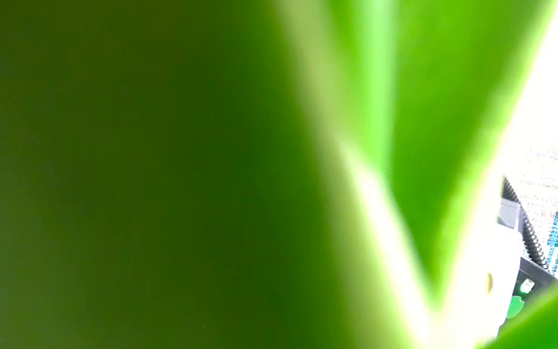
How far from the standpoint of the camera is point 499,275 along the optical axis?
10.1cm

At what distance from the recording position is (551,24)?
5.2cm

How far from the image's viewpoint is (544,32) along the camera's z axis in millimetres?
51

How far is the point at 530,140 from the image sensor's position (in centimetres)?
51.7

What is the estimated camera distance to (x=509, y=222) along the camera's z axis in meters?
0.114

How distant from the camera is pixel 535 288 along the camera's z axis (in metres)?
0.180

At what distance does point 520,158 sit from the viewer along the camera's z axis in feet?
1.738
